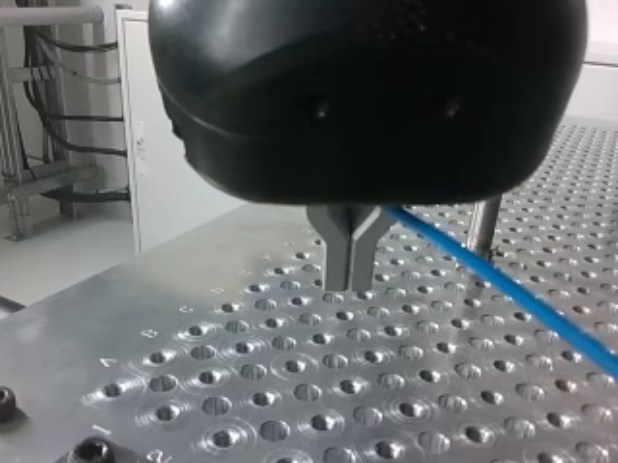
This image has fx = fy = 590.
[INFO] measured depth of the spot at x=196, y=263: 26.0 centimetres
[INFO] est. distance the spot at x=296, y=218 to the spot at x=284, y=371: 14.0 centimetres
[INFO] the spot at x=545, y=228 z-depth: 33.1 centimetres
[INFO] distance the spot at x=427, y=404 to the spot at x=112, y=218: 200.8 centimetres
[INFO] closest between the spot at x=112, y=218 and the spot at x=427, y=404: the spot at x=427, y=404
